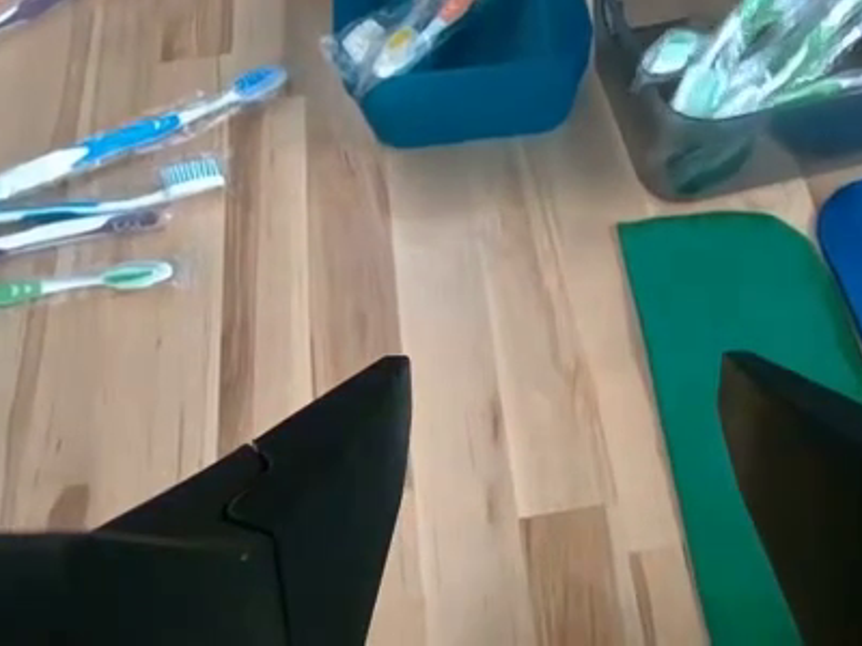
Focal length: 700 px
Relative to my fingers, the toothbrush near (261, 82) is on my left.
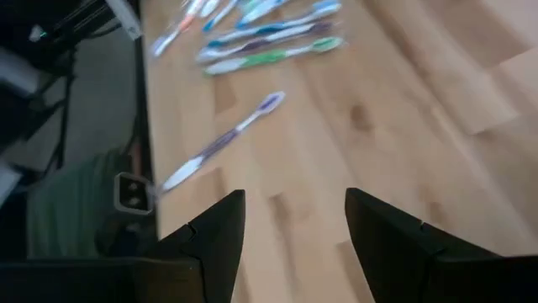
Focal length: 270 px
Relative to my fingers, the toothbrush near (273, 99) is on my left.
